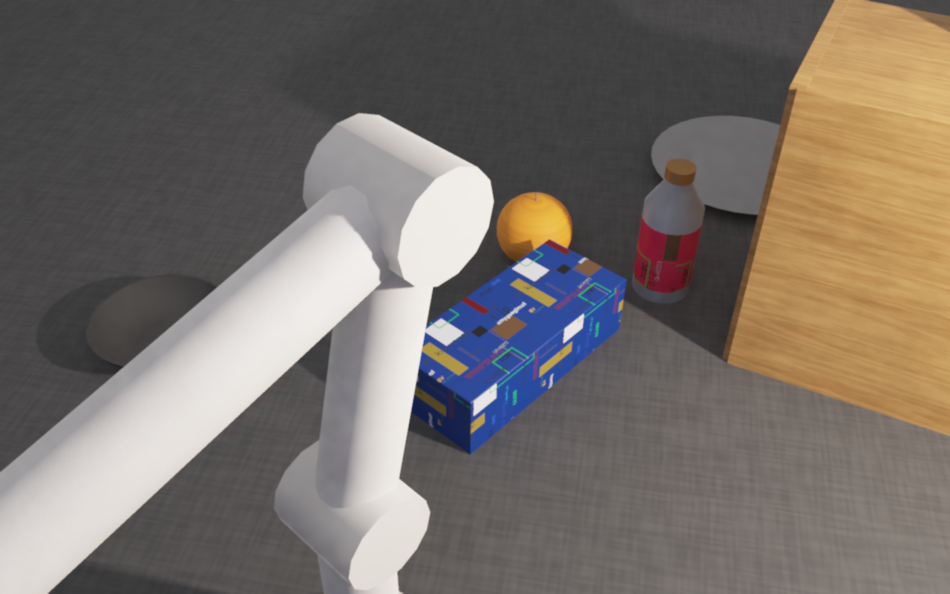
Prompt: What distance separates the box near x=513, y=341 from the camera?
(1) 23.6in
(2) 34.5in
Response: (2)

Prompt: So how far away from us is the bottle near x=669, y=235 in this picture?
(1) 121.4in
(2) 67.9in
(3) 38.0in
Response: (3)

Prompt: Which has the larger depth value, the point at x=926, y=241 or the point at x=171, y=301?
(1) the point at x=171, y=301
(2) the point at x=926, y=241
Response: (1)

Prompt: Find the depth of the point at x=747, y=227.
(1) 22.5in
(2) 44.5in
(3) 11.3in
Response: (2)

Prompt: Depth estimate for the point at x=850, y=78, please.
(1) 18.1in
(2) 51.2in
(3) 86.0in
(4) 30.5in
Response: (4)

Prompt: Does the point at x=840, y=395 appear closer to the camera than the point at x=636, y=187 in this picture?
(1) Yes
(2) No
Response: (1)

